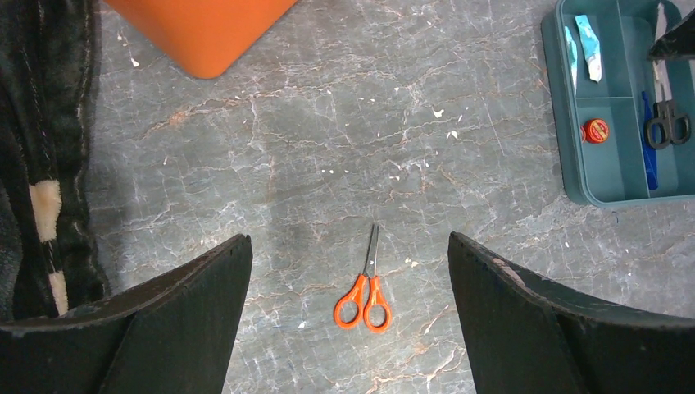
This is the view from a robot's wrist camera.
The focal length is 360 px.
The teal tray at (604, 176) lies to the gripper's right.
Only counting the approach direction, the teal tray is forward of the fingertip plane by 0.168 m.
